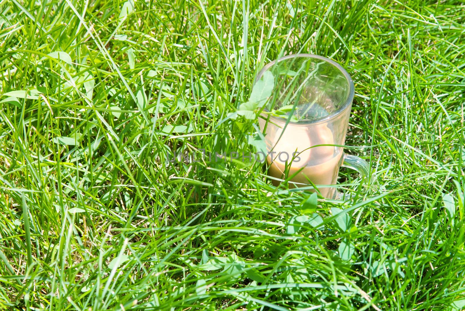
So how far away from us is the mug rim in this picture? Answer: 0.506 meters.
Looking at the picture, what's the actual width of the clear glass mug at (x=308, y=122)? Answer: 0.073 meters.
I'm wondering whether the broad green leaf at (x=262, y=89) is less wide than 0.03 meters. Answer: Yes.
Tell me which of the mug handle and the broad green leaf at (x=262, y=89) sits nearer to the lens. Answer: The broad green leaf.
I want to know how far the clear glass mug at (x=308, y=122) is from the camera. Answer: 0.508 meters.
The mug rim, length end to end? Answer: 0.082 meters.
